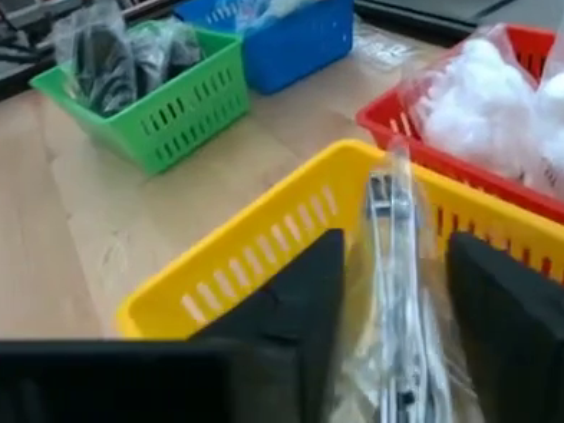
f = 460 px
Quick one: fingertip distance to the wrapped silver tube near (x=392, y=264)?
0.5 centimeters.
